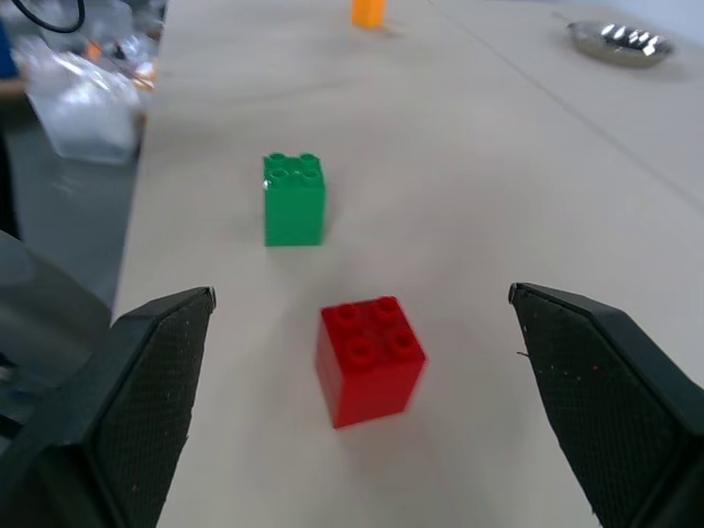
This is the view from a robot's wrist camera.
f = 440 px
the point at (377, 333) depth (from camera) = 16 centimeters
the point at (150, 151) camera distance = 30 centimeters
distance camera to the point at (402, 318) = 16 centimeters
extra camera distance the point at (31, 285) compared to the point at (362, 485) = 23 centimeters
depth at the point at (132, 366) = 6 centimeters
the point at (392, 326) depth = 16 centimeters
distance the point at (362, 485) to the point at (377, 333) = 6 centimeters
